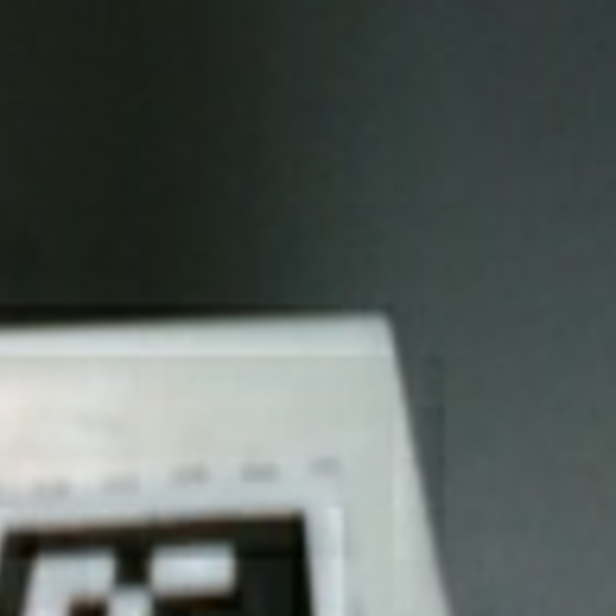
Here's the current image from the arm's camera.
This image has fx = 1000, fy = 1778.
Q: How far does the surface at (104, 269) sit from the surface at (28, 200)? Round it. Use a full sentence.
A: Measured point to point, the surface at (28, 200) and the surface at (104, 269) are 1 cm apart.
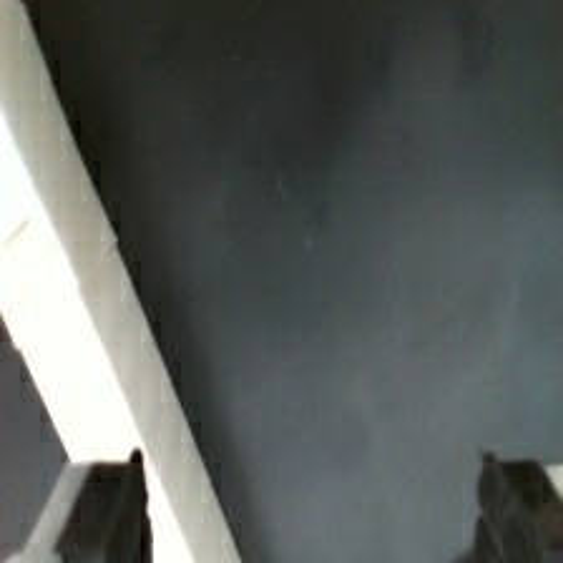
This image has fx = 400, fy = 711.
Q: How far does the white strip at (89, 277) sit from the surface at (410, 461)? Round it. Use a full sentence.
A: Measured point to point, the surface at (410, 461) and the white strip at (89, 277) are 12 cm apart.
